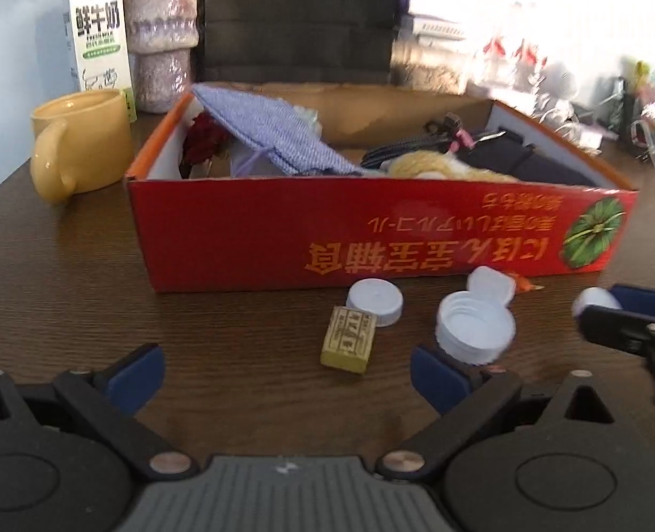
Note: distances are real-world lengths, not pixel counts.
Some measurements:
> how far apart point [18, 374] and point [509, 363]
25.5 cm
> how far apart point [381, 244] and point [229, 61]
41.1 cm
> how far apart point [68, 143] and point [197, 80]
29.7 cm
